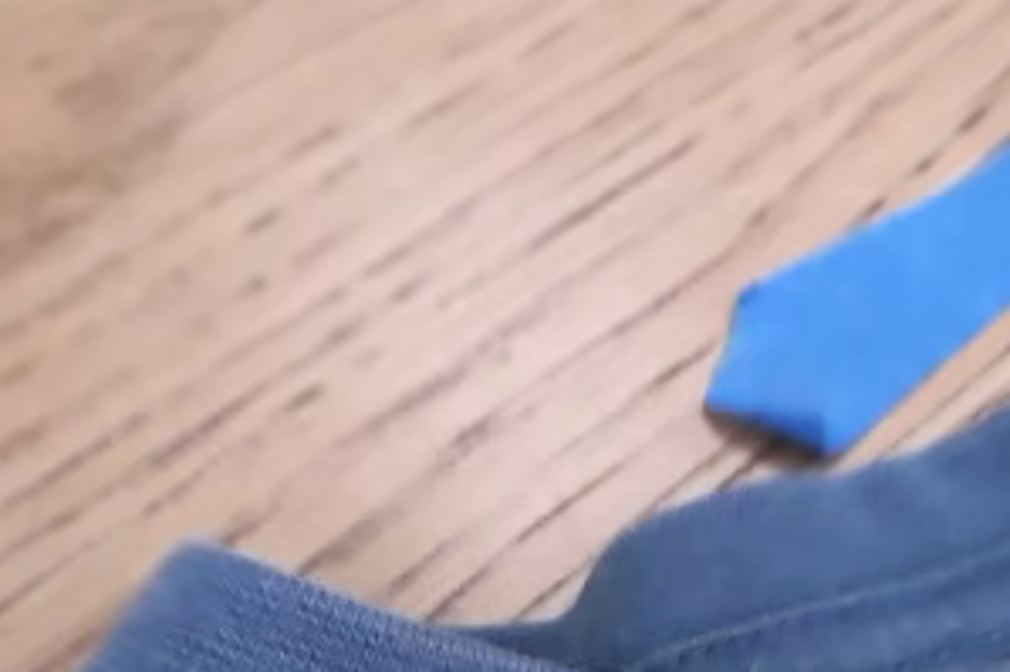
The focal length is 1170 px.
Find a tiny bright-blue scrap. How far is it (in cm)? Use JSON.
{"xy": [940, 275], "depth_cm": 13.3}
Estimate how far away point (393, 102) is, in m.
0.135
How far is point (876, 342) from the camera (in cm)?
12.8
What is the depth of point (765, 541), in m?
0.104
